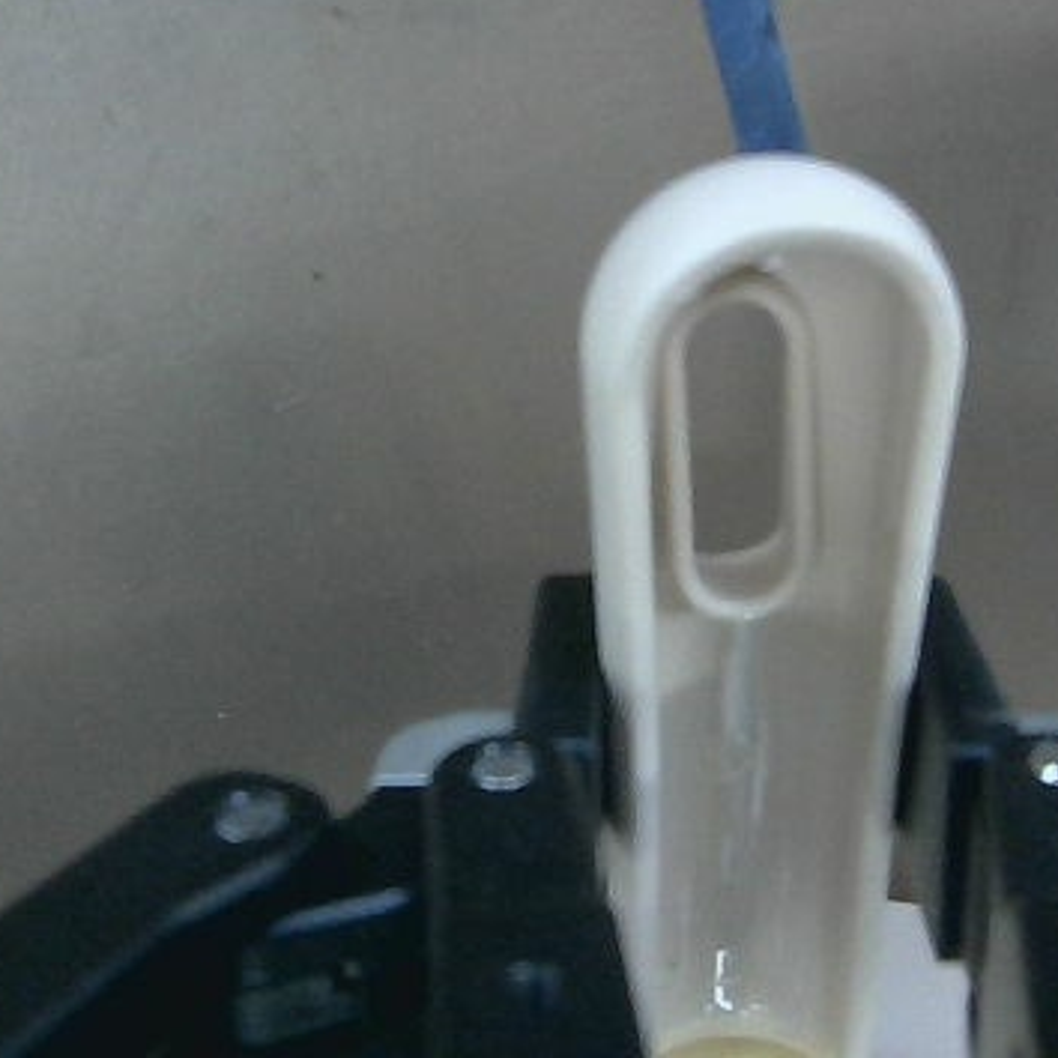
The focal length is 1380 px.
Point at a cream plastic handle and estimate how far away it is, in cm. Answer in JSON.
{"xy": [760, 661], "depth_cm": 15.3}
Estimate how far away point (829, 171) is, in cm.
12.4
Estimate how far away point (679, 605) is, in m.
0.15
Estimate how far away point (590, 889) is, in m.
0.09
